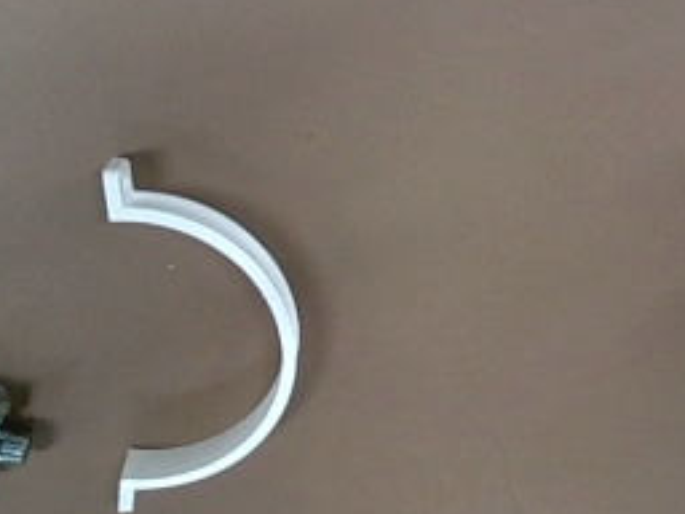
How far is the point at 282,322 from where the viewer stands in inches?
20.88

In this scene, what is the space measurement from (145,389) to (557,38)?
0.282 m

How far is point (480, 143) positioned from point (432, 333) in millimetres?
107

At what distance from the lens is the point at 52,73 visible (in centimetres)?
50.0

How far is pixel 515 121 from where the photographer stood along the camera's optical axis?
50.3cm

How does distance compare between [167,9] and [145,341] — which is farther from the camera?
[145,341]

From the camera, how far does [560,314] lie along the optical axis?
54.5 centimetres

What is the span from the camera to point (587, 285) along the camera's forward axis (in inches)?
21.16

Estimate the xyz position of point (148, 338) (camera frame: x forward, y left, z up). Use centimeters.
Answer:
(55.6, 9.9, -4.2)

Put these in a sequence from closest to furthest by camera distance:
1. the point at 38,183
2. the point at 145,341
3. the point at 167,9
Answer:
1. the point at 167,9
2. the point at 38,183
3. the point at 145,341

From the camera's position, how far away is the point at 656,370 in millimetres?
557

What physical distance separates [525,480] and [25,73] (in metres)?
0.341

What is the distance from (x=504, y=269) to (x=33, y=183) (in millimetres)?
238

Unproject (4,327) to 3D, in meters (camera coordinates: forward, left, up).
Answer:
(0.555, 0.172, -0.036)

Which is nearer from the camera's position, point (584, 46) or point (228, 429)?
point (584, 46)

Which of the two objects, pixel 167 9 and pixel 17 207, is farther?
pixel 17 207

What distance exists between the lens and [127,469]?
0.576 meters

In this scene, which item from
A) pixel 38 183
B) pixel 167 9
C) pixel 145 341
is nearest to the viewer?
pixel 167 9

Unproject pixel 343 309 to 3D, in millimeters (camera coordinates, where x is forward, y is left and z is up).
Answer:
(546, -2, -27)

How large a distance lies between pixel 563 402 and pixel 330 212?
168 mm

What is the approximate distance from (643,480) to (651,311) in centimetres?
10.7

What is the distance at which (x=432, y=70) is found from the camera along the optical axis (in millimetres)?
494

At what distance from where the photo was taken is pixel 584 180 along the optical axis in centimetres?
51.4
